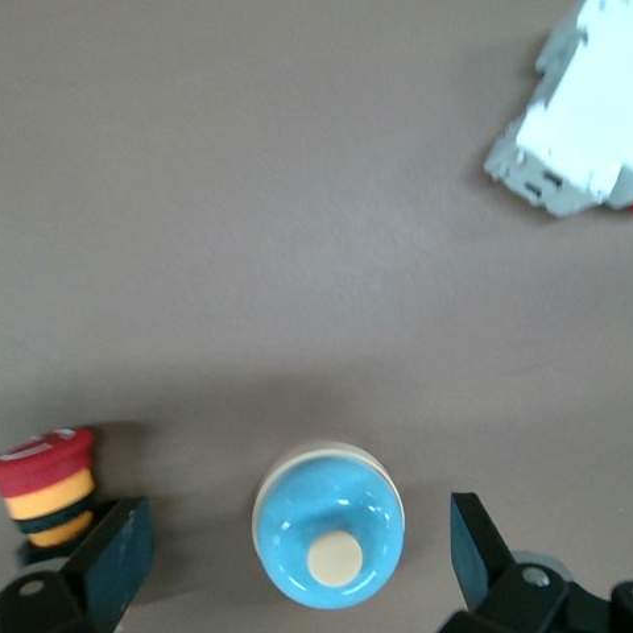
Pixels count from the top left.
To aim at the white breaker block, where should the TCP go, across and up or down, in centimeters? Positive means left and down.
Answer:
(-11.9, -13.0)
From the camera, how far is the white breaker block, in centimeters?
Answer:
19.5
